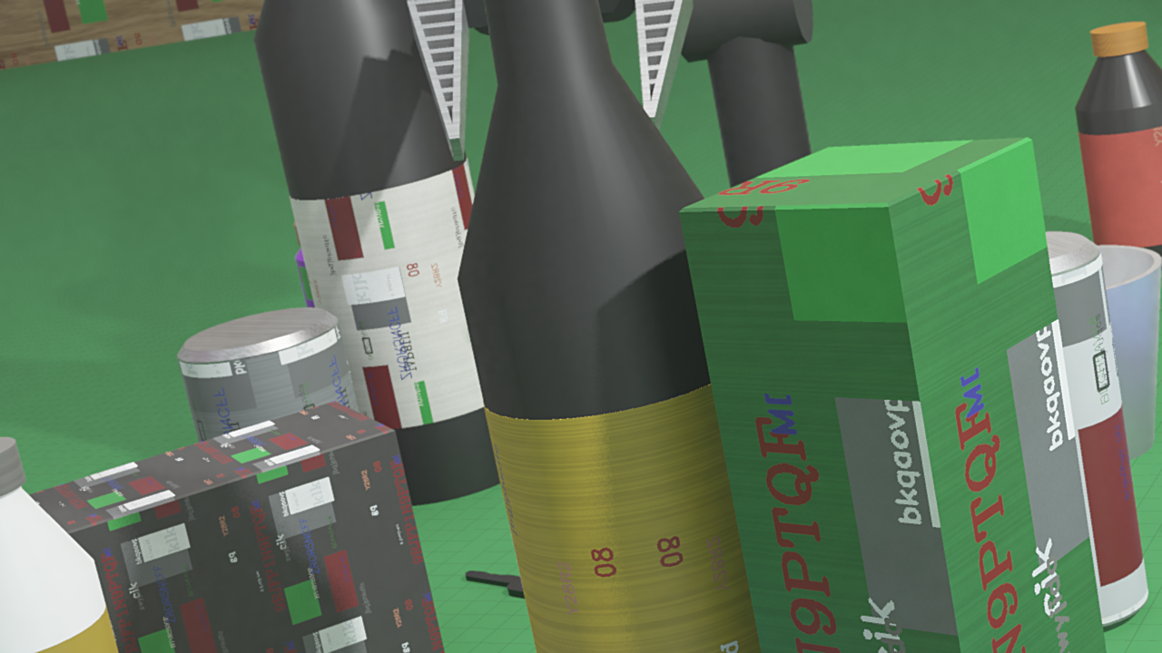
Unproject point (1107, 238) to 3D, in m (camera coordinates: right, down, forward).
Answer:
(0.297, -0.049, 1.176)

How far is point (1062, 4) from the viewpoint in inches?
93.11

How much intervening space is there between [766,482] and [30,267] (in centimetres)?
155.4

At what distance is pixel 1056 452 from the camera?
1.751 feet

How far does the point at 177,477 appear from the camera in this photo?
76.6 cm

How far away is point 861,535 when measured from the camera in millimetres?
513

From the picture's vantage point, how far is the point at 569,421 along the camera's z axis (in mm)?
556

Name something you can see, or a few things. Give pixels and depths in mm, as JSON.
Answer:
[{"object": "bottle", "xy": [1123, 139], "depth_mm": 1152}]

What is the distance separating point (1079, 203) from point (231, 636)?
78.7cm

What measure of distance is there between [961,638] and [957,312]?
0.258 feet

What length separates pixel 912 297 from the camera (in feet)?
1.59

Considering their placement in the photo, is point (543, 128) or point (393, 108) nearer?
point (543, 128)

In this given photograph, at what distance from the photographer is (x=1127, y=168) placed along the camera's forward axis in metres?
1.16

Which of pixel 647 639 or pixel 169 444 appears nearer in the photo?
pixel 647 639

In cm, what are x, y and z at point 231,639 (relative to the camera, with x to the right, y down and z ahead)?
(-12.7, 11.4, 75.7)

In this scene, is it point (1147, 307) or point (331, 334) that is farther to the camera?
point (331, 334)

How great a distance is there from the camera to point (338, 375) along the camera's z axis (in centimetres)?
93.8

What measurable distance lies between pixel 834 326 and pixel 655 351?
68 millimetres
